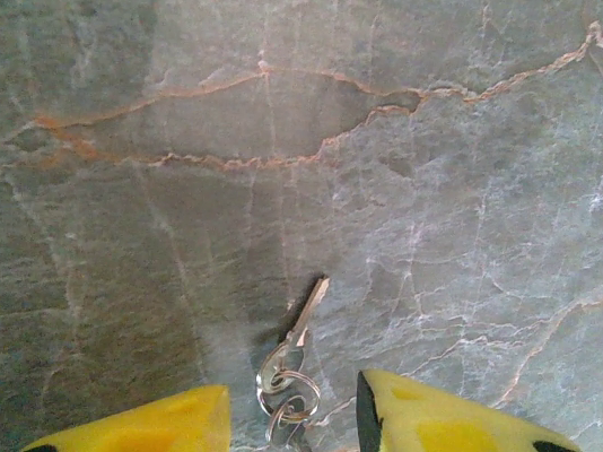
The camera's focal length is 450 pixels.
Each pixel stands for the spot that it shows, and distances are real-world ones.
Q: distance between the spot at pixel x=97, y=294 and the spot at pixel x=383, y=441? No need to be exact. Say it as you would aloud.

Six centimetres

Q: distance between the spot at pixel x=139, y=170 and the spot at pixel x=535, y=231? No need to be exact. Say it as you would aloud.

Eleven centimetres

Q: distance between the spot at pixel x=567, y=268 and the spot at pixel x=131, y=237? No need to be exact. Say it as you would aloud.

Fourteen centimetres

Checking: how far is the spot at pixel x=535, y=231 from my camera right now? No need to be exact. Say it as you would aloud.

Thirteen centimetres

